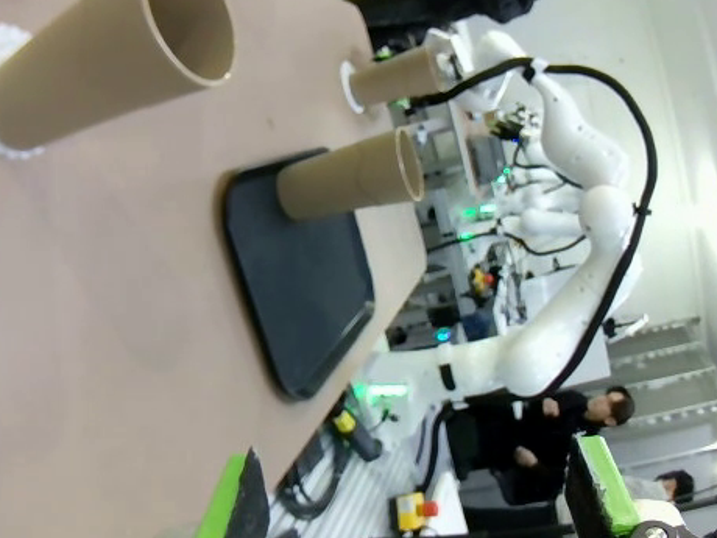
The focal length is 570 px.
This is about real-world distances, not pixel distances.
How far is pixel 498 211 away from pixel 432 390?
182.5 centimetres

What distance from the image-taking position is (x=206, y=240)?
0.521m

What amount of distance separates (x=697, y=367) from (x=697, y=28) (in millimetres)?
3149

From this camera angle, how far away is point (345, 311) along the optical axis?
0.789 m

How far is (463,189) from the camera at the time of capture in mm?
2835

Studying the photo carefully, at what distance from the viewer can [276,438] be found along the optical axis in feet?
1.862

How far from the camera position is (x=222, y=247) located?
21.41 inches

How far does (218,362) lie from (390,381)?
0.687 m

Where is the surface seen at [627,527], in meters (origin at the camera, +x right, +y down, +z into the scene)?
(0.049, 0.048, 0.088)

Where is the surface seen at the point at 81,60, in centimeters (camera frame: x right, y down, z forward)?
(-14.6, -10.9, 26.0)

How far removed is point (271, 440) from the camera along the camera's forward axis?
55.9 cm

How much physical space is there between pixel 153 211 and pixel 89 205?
7.4 centimetres

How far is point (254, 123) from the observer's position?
64.7 cm

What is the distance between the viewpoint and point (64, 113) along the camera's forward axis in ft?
0.957

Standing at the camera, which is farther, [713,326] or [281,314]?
[713,326]

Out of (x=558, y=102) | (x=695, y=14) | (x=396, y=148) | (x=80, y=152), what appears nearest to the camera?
(x=80, y=152)

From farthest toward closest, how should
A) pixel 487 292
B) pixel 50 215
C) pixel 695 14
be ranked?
pixel 695 14 → pixel 487 292 → pixel 50 215

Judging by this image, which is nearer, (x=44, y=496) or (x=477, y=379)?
(x=44, y=496)

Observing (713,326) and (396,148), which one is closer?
(396,148)

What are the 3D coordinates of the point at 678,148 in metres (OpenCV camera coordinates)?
(2.962, -1.107, 4.596)

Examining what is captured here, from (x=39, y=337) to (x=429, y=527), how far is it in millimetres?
1065

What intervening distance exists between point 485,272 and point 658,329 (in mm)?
3429

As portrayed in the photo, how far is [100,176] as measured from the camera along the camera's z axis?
0.404 metres
